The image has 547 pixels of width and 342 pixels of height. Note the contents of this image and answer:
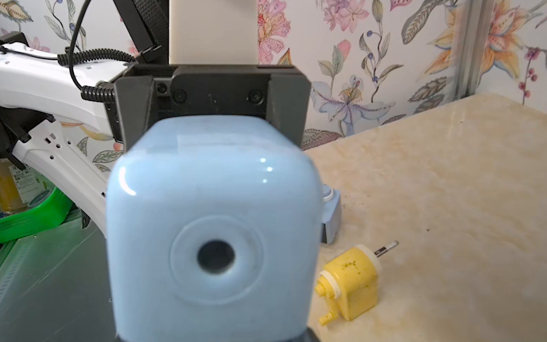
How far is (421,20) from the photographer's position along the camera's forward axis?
74.6 cm

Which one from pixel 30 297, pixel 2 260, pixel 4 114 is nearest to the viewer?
pixel 4 114

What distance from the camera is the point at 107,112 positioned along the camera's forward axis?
251mm

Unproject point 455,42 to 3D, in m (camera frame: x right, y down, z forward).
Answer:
(0.410, -0.275, 0.792)

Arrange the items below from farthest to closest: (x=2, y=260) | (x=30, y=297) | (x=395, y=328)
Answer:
(x=2, y=260), (x=30, y=297), (x=395, y=328)

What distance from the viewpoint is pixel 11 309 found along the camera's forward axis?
0.528 m

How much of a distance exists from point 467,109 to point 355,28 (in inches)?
12.10

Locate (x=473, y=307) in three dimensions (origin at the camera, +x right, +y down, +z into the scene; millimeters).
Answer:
(249, 165, 424)

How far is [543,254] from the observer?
470mm

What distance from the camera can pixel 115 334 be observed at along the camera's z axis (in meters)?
0.453

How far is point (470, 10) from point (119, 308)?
2.941ft

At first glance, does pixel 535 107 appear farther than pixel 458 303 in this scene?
Yes

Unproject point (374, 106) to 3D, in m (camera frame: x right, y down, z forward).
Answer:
(0.249, -0.153, 0.829)

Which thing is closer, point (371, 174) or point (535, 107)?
point (371, 174)

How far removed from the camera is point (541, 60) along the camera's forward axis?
0.678 metres

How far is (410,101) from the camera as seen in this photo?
84.4cm

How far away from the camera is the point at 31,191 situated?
72.4 cm

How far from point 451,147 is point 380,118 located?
20.9cm

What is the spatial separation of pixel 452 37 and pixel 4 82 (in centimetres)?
88.5

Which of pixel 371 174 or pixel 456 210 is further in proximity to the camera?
pixel 371 174

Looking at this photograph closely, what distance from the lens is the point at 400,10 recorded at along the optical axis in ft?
2.381

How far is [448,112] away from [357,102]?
19.5cm

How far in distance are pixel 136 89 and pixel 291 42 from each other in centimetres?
63.4
